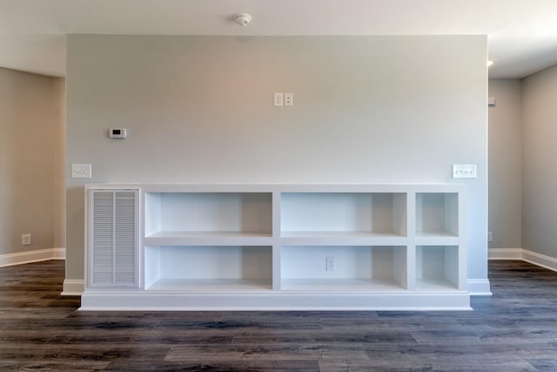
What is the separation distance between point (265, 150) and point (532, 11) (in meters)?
2.37

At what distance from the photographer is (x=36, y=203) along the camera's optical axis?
4.11 metres

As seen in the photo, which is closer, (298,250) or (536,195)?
(298,250)

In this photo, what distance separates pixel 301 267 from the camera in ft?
9.48

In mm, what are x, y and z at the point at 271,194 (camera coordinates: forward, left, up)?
(2855, 68, -80)

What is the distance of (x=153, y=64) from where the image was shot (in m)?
2.82

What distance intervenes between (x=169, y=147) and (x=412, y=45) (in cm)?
240

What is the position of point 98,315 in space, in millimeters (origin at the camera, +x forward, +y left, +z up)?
(2486, 1437, -1037)

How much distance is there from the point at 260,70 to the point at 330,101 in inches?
27.4

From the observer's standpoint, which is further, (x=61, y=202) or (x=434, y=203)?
(x=61, y=202)

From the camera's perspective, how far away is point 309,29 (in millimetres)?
2695

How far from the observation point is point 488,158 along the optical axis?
13.5ft

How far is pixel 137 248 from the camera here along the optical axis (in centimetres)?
256

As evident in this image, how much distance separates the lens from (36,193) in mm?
4113

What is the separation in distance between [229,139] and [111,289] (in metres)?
1.61

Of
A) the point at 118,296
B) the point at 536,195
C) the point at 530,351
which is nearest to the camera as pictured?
the point at 530,351

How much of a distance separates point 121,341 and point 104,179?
143 cm

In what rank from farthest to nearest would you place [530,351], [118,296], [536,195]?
1. [536,195]
2. [118,296]
3. [530,351]

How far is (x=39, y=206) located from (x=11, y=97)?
1.43 m

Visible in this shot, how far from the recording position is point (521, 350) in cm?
197

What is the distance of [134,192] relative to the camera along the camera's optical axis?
2.55 metres

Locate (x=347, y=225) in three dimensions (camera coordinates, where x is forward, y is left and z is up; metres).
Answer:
(2.87, -0.64, -0.36)
